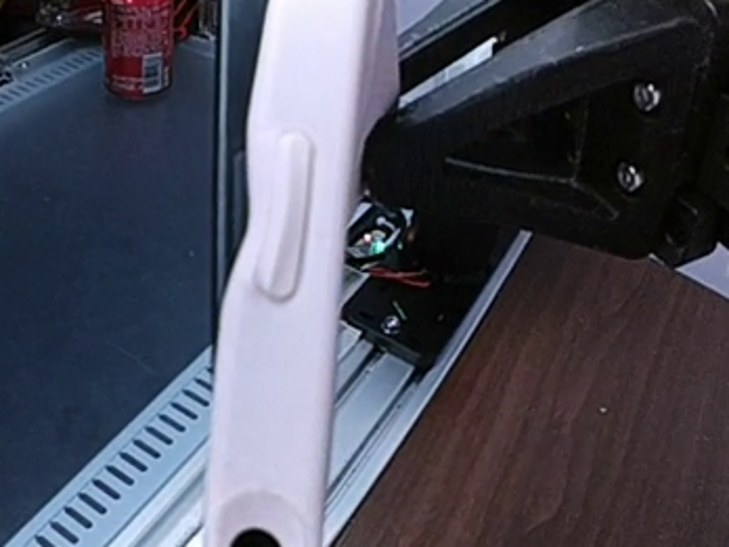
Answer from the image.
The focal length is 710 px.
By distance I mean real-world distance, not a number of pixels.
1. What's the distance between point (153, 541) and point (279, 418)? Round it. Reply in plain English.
I'd say 12 inches.
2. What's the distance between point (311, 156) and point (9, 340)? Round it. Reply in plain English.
I'd say 15 inches.
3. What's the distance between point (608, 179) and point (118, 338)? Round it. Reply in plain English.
I'd say 13 inches.
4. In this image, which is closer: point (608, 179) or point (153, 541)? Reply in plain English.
Point (608, 179) sits closer.
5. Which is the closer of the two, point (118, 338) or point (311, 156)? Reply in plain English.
I'd say point (311, 156).
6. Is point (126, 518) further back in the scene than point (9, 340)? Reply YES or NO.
NO
